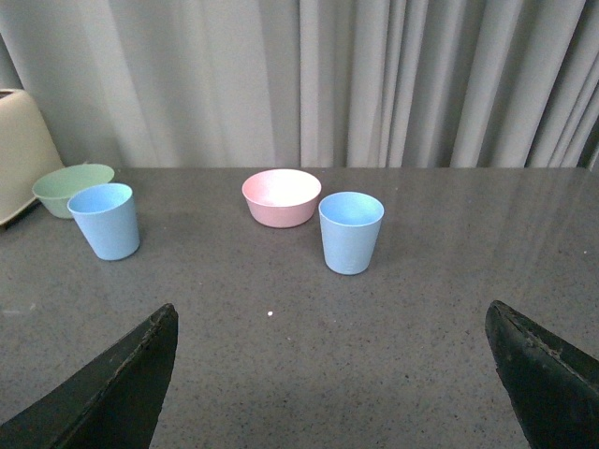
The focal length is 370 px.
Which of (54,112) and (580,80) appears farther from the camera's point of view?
(54,112)

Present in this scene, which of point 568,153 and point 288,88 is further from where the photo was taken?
point 568,153

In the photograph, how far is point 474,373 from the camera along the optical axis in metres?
0.349

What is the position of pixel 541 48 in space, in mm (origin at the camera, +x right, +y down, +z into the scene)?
(393, -295, 601)

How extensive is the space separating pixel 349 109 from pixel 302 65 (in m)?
0.120

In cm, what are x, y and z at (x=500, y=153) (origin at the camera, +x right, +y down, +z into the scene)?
(39.4, -14.8, 72.8)

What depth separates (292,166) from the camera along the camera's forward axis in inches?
29.53

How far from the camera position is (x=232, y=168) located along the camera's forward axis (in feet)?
2.462

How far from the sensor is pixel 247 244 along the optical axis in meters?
0.527

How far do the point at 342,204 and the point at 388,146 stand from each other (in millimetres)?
302

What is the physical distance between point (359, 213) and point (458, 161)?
1.232 feet

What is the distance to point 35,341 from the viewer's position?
1.257 feet

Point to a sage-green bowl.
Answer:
[72,187]

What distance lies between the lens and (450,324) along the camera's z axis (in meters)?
0.401

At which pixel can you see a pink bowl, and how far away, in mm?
(282,196), 625 mm

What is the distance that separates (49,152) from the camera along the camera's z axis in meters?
0.674

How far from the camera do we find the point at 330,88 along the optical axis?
2.143 ft

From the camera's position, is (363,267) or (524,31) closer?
(363,267)

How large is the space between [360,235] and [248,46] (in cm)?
39.4
